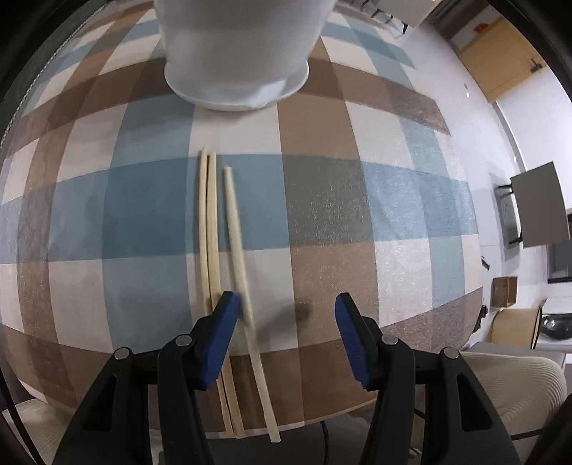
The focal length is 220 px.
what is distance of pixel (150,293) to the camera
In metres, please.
Maybe 0.108 m.

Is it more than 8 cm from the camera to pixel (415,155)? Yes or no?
yes

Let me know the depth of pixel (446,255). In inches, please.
6.4 in.

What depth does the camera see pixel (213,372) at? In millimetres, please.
Somewhere near 70 mm.

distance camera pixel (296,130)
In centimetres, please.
The depth is 14.1 cm.

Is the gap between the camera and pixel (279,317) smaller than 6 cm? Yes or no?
no

